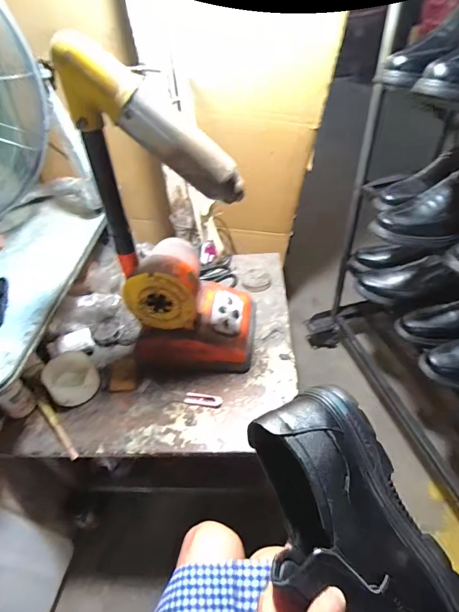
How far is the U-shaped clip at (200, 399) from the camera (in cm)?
63.2
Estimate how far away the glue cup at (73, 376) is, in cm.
65.9
